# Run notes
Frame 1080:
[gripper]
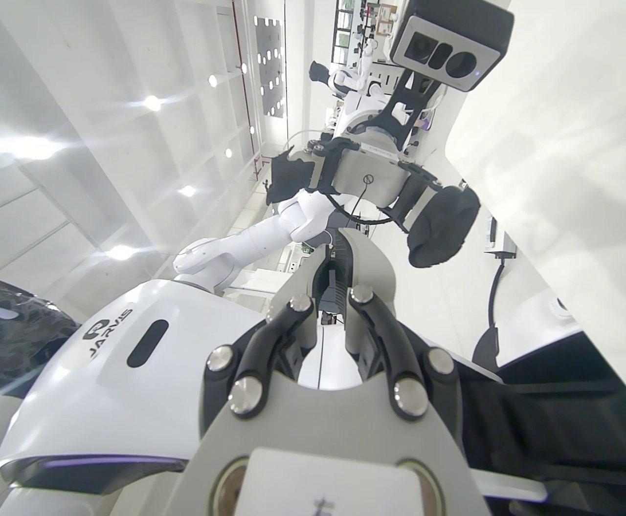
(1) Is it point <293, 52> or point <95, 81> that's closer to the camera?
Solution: point <95, 81>
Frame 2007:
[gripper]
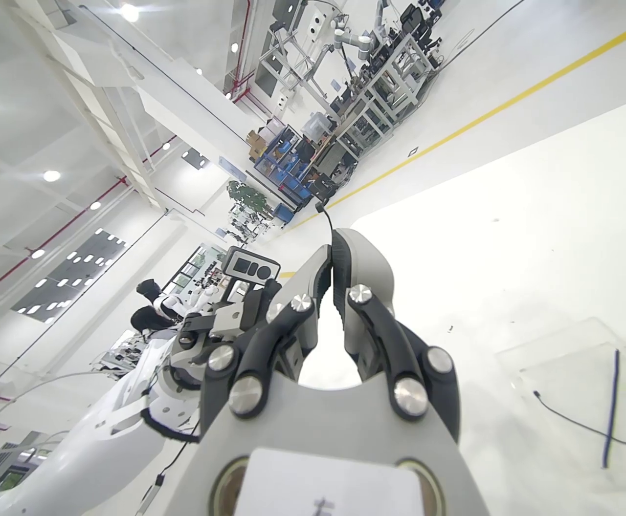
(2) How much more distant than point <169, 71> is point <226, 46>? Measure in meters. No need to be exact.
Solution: around 1.4 meters
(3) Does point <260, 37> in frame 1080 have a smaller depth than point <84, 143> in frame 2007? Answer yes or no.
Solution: no
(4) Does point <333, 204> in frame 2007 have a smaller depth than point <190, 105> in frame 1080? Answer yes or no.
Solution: yes
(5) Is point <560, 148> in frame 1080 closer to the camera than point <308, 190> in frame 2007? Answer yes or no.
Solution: yes
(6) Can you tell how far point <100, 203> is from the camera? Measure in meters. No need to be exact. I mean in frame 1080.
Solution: around 3.9 meters
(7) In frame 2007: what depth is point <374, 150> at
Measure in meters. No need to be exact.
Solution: around 4.1 meters
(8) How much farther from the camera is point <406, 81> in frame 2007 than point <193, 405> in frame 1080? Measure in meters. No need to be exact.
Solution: 3.4 meters
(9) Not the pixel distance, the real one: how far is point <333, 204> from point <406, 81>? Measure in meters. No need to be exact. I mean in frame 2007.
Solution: around 2.4 meters
